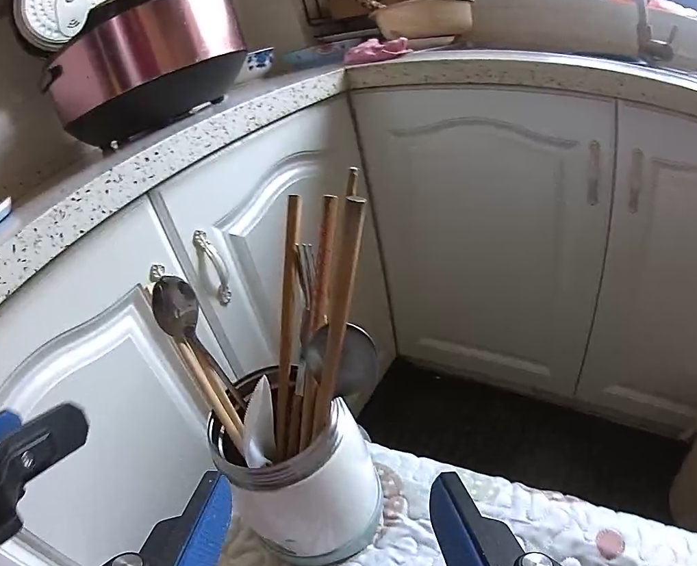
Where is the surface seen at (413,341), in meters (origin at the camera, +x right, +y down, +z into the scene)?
(0.160, 0.142, 1.028)

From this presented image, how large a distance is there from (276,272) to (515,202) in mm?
423

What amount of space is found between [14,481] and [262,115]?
52.2 cm

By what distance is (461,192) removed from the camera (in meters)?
0.74

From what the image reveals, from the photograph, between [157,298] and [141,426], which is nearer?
[157,298]

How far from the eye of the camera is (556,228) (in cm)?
68.0

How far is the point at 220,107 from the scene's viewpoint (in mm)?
537

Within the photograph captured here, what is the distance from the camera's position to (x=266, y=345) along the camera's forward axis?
631mm

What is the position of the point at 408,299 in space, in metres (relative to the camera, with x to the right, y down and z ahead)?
(0.136, 0.036, 0.961)

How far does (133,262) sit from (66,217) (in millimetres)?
104

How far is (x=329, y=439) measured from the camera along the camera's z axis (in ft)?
0.73

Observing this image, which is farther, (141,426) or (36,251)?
(141,426)

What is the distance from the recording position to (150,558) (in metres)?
0.07

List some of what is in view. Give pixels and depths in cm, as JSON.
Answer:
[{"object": "metal spoon", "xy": [177, 306], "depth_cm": 22.8}]

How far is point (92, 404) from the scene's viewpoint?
14.78 inches

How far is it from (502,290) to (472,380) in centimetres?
30.2

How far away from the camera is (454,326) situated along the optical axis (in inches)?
36.78

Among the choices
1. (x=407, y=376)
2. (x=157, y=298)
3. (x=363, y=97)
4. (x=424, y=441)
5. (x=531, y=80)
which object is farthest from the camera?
(x=407, y=376)
